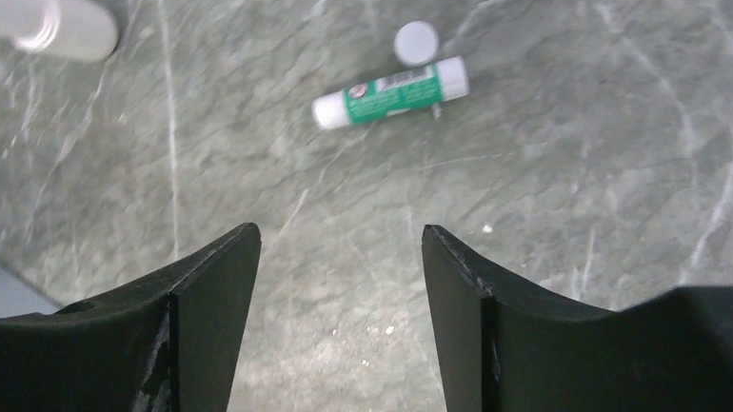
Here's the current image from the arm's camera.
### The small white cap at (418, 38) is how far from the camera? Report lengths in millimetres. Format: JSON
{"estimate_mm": 196}

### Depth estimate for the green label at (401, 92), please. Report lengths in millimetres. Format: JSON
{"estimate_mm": 199}

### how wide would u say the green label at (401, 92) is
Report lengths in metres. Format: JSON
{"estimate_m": 0.018}

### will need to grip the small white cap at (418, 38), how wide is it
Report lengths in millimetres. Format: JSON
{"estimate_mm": 21}

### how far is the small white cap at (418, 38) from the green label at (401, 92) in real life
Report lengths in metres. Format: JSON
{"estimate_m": 0.026}

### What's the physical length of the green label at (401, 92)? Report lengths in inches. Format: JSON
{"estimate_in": 1.8}

